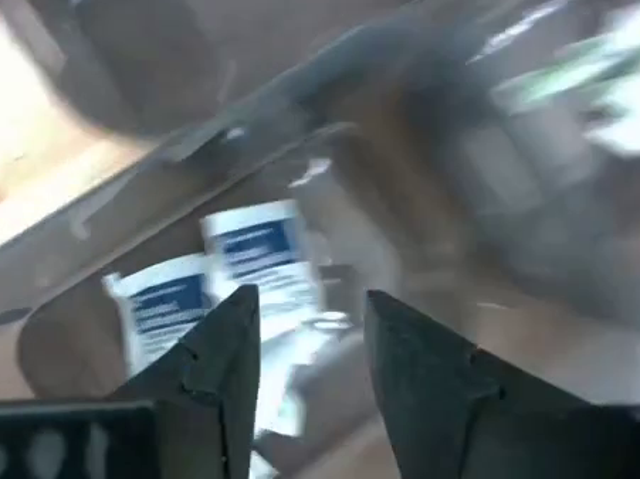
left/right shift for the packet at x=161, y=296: Left: 0.05m
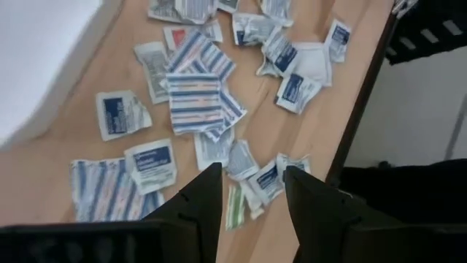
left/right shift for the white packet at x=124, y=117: Left: 0.12m
